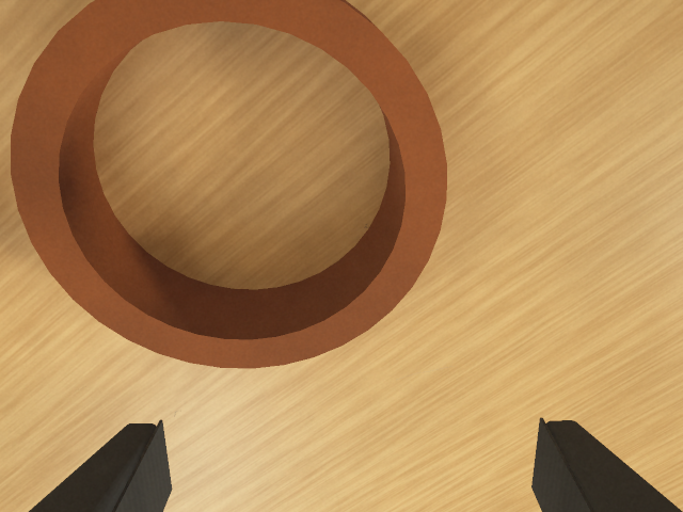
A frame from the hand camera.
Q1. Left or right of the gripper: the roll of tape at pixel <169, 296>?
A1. That's left.

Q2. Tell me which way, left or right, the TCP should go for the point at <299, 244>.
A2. The point at <299, 244>? left.

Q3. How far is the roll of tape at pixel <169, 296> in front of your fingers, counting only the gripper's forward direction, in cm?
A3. Still 4.0 cm.

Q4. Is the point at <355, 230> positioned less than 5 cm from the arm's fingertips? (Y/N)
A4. N

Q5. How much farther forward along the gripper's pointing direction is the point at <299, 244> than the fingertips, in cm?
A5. About 5.4 cm, forward only.

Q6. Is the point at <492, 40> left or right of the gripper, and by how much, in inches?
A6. For the point at <492, 40>: 1.3 in to the right.

